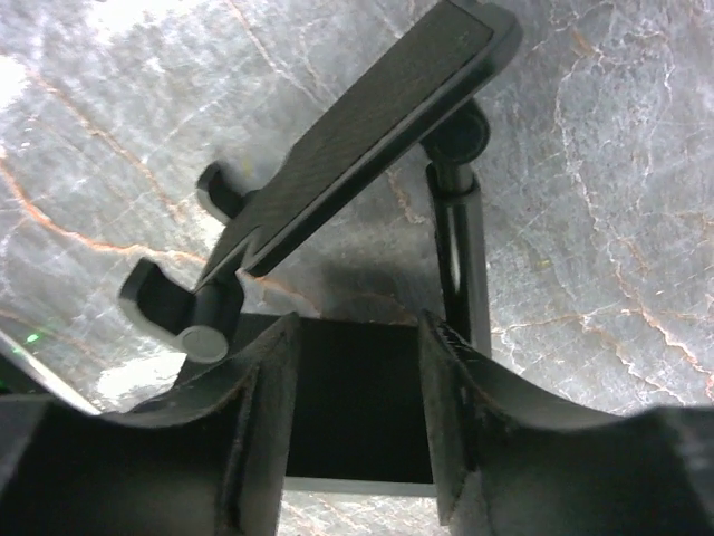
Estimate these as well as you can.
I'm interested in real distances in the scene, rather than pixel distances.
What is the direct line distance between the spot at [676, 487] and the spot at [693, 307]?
Roughly 7.5 inches
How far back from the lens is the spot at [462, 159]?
Roughly 3.5 inches
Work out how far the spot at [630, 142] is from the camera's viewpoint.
Roughly 5.5 inches
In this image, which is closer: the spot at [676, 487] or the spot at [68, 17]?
The spot at [676, 487]
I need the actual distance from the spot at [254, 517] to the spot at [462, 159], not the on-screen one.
Roughly 3.4 inches
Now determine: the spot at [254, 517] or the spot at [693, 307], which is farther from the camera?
The spot at [693, 307]
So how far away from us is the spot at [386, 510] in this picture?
Roughly 11.4 inches
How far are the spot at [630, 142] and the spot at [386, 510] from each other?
Roughly 10.3 inches
